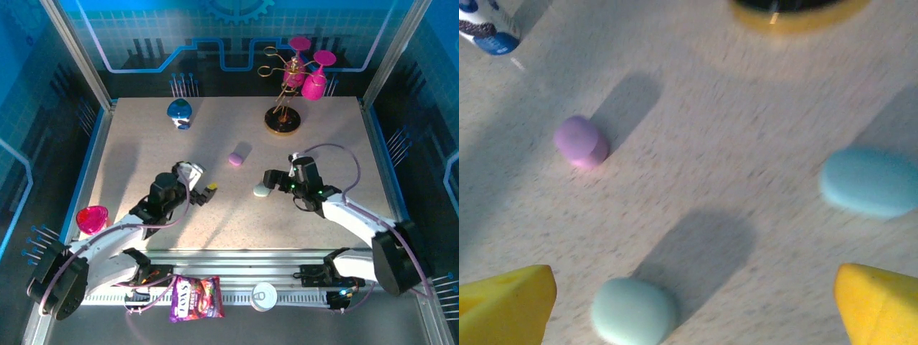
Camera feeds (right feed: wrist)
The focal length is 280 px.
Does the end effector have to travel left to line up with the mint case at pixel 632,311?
yes
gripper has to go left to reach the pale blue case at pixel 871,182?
no
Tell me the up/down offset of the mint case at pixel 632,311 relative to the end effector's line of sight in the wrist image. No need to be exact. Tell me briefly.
Just 9 cm down.
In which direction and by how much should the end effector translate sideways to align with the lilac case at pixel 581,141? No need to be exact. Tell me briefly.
Roughly 10 cm to the left.
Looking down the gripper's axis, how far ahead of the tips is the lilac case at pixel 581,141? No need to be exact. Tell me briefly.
The lilac case at pixel 581,141: 18 cm.
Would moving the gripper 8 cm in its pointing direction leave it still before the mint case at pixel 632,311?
no
